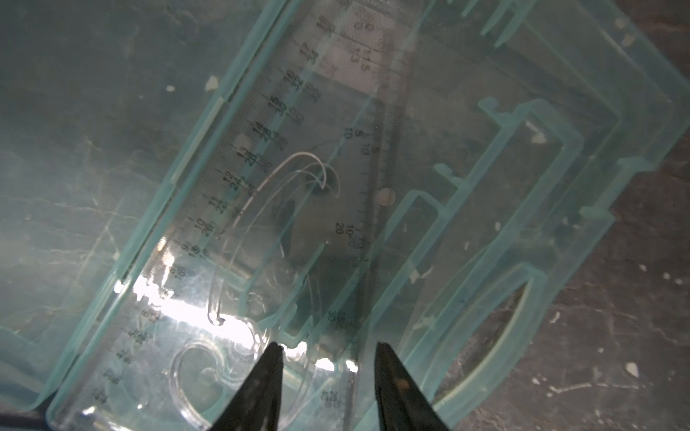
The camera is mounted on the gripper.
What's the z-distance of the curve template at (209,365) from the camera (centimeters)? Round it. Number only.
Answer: 11
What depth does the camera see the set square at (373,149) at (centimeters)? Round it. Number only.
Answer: 10
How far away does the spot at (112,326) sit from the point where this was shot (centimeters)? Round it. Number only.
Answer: 10
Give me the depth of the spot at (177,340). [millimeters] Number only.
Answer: 107
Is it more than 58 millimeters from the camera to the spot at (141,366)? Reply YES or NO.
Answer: YES
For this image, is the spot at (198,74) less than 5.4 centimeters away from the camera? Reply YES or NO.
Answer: NO
